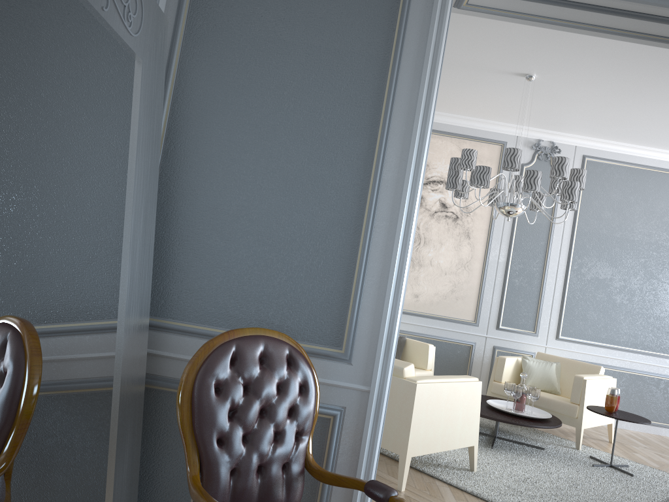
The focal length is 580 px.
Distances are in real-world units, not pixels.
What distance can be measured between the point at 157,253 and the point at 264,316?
1.44ft

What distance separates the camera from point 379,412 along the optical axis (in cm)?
202

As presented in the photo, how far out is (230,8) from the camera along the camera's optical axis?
2.08 metres

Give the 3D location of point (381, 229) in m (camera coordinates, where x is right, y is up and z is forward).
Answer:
(0.17, 0.04, 2.04)

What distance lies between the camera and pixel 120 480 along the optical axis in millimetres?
1741

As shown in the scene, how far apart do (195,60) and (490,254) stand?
4222mm

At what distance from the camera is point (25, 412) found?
119 cm

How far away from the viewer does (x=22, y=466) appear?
1194 mm

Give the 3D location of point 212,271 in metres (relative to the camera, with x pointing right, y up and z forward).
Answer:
(-0.43, -0.11, 2.03)

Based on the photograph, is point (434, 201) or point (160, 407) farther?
point (434, 201)

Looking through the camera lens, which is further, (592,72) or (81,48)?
(592,72)

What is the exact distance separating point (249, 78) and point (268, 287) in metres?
0.75

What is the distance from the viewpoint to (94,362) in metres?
1.53

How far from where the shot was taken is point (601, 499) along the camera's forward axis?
3308mm

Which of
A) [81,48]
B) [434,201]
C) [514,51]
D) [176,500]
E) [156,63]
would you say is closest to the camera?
[81,48]

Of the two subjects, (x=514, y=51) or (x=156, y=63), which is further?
(x=514, y=51)

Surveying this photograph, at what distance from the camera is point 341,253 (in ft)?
6.68

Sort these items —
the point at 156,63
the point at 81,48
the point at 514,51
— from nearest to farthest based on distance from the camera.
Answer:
1. the point at 81,48
2. the point at 156,63
3. the point at 514,51

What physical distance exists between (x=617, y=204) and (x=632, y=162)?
1.46 ft

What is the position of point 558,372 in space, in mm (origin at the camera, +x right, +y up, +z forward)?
(1975, -1159, 5113)

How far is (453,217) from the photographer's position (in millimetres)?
5701

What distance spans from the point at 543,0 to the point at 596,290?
13.6ft

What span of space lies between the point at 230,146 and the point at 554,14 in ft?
4.51
